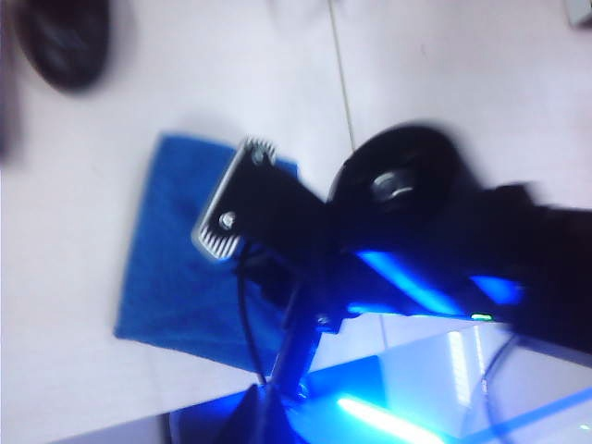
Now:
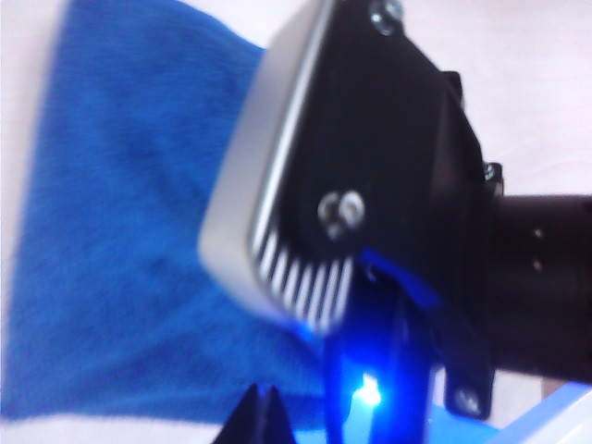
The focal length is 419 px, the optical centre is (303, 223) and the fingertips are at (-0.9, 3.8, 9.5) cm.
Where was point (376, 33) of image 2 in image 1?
[253, 165]
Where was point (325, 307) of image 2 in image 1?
[223, 252]
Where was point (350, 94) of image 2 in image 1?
[241, 184]
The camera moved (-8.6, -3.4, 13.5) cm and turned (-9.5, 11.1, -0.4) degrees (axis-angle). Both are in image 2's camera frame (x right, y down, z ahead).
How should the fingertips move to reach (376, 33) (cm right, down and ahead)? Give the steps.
In image 1: (253, 165)
Lens distortion: small
Without the rotation = (253, 165) rotated by (9.5, -11.1, 0.4) degrees = (164, 87)
Disparity in x = 164 - 376 = -212 px
Pixels from centre = 164 - 303 = -139 px
Depth = (focal length · move right - pixels from centre · move ahead) / disparity = (419 · (-8.6) - (-139) · 13.5) / (-212) = (-3603.4 - (-1876.5)) / (-212) = -1726.9 / (-212) = 8.1 cm
Right of the camera = (x - centre x) · depth / focal length = (376 - 303) · 8.1 / 419 = 1.4 cm
Down from the camera = (y - centre y) · depth / focal length = (33 - 223) · 8.1 / 419 = -3.7 cm
Offset = (right, down, depth) - fingertips = (1.4, -3.7, 8.1) - (-0.9, 3.8, 9.5) = (2.3, -7.5, -1.4) cm
Between the fingers? no
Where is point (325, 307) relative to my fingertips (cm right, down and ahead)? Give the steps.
In image 1: (223, 252)
Lens distortion: small
Without the rotation = (223, 252) rotated by (9.5, -11.1, 0.4) degrees = (134, 181)
Disparity in x = 134 - 325 = -191 px
Pixels from centre = 134 - 303 = -169 px
Depth = (focal length · move right - pixels from centre · move ahead) / disparity = (419 · (-8.6) - (-169) · 13.5) / (-191) = (-3603.4 - (-2281.5)) / (-191) = -1321.9 / (-191) = 6.9 cm
Right of the camera = (x - centre x) · depth / focal length = (325 - 303) · 6.9 / 419 = 0.4 cm
Down from the camera = (y - centre y) · depth / focal length = (307 - 223) · 6.9 / 419 = 1.4 cm
Offset = (right, down, depth) - fingertips = (0.4, 1.4, 6.9) - (-0.9, 3.8, 9.5) = (1.3, -2.4, -2.6) cm
Between the fingers? no
